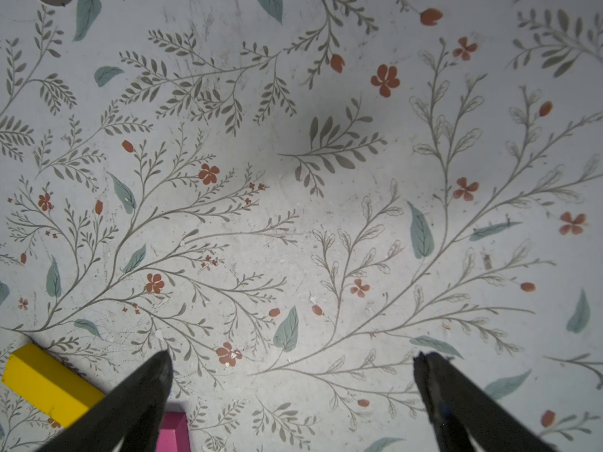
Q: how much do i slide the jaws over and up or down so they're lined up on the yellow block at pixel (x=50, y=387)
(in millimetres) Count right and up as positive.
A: (-197, -109)
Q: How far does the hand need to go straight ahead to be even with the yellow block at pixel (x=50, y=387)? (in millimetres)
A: 59
